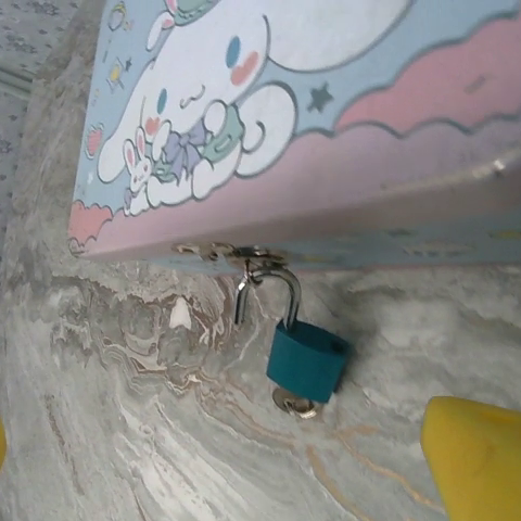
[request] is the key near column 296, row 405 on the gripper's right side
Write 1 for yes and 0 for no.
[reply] 1
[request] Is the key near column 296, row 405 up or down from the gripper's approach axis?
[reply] It's down in the gripper's frame.
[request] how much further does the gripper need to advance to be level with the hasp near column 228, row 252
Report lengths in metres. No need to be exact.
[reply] Something like 0.04m.
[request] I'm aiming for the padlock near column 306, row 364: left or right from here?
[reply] Right for the padlock near column 306, row 364.
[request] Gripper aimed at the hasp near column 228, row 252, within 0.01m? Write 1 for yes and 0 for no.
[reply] 0
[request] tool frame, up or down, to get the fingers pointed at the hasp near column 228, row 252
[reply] Go up.
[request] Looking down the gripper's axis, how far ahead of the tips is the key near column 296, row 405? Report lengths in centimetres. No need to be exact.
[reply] The key near column 296, row 405: 5cm.
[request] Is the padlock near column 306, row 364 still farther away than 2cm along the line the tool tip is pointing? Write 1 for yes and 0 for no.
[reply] 1
